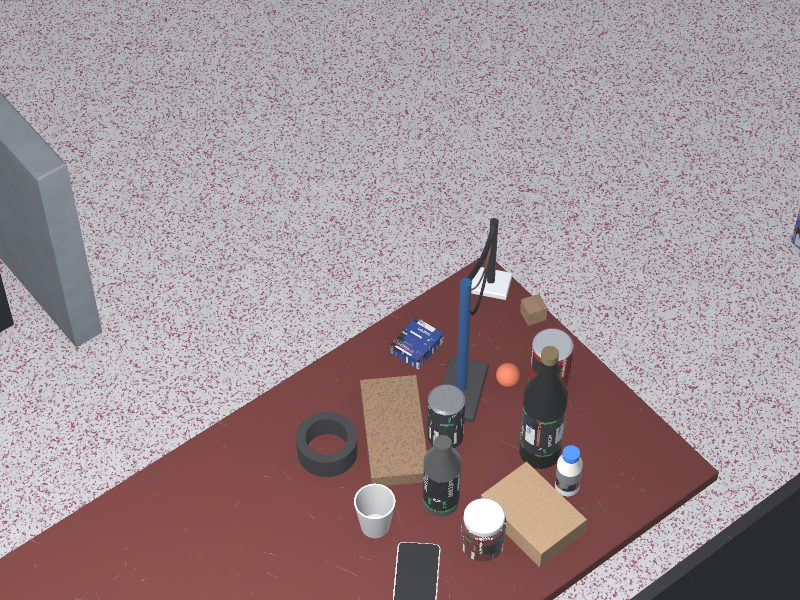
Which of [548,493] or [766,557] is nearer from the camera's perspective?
[766,557]

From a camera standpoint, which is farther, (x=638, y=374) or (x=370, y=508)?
(x=638, y=374)

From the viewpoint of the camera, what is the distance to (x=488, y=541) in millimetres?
3218

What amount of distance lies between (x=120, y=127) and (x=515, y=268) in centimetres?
107.6

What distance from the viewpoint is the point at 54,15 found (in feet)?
16.375

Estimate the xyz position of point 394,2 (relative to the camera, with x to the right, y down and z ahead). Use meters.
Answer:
(-0.015, -0.791, 5.019)

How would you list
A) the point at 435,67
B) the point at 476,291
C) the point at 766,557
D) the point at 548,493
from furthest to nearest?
the point at 435,67 → the point at 476,291 → the point at 548,493 → the point at 766,557

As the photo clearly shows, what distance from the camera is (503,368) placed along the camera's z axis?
347.7 centimetres

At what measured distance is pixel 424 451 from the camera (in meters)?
3.378

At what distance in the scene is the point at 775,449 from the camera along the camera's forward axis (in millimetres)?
4149

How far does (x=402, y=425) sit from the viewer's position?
3413 millimetres

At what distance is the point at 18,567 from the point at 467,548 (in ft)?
2.554

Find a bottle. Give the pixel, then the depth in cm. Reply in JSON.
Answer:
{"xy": [543, 413], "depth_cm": 325.5}

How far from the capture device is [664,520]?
13.252ft

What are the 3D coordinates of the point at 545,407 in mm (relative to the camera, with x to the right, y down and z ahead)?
(250, 185, 3244)

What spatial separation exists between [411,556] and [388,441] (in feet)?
0.747

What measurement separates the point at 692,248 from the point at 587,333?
0.366 metres

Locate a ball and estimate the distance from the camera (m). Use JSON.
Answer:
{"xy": [508, 374], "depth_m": 3.471}

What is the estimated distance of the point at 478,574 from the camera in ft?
10.700
